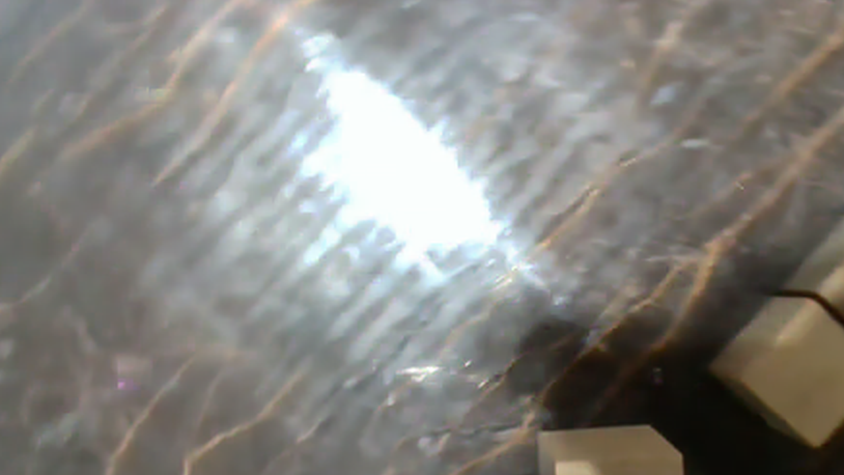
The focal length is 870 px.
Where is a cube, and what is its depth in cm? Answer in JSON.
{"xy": [802, 373], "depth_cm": 23.9}
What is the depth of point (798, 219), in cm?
26.5
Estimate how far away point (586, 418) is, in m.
0.27
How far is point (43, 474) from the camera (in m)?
0.27
